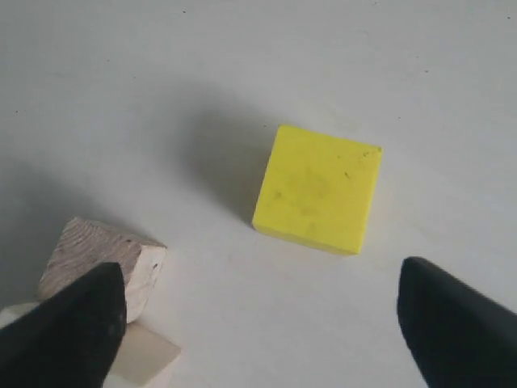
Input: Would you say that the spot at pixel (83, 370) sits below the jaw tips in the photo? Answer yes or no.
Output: Yes.
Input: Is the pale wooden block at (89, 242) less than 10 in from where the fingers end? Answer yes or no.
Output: Yes.
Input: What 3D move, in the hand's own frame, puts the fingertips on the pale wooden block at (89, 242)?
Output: 3.9 in left, 1.7 in down and 4.2 in forward.
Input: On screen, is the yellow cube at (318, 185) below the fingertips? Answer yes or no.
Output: No.
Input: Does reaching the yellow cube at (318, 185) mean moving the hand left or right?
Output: Right.
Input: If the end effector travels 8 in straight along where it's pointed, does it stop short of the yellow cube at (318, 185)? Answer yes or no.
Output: No.
